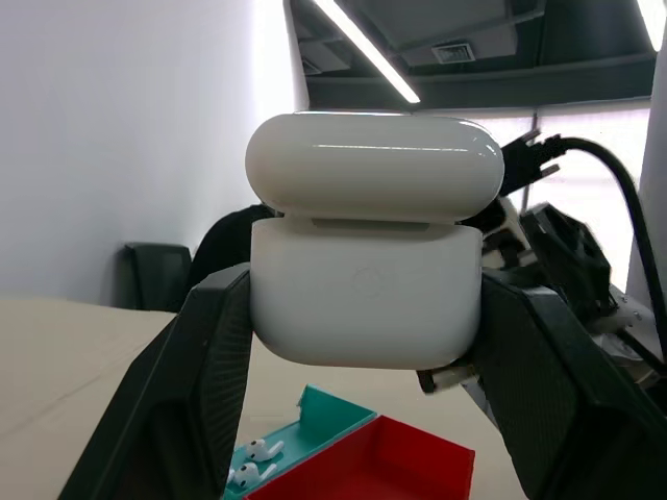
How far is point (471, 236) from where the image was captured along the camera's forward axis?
0.09m

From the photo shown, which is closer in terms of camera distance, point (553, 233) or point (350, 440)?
point (553, 233)

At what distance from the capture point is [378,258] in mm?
86

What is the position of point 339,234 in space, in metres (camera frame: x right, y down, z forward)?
(0.001, -0.003, 0.087)

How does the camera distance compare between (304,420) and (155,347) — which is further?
(304,420)

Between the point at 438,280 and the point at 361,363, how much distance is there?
24 mm

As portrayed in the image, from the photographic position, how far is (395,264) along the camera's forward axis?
8.6 cm

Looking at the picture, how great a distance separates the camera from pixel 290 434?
0.35 metres

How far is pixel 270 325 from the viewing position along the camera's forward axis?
0.288ft

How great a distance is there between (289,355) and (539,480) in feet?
0.17

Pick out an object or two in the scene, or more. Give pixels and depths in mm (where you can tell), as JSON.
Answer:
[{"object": "tray", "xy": [354, 458]}, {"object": "case", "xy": [365, 275], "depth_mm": 86}]

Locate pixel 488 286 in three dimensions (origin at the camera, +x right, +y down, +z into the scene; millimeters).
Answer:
(34, 8, 89)

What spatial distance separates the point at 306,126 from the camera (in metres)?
0.07

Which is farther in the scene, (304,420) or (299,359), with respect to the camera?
(304,420)

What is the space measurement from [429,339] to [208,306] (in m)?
0.04

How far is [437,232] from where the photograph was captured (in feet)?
0.28

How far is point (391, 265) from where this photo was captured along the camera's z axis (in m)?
0.09

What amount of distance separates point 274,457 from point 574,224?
26.7cm
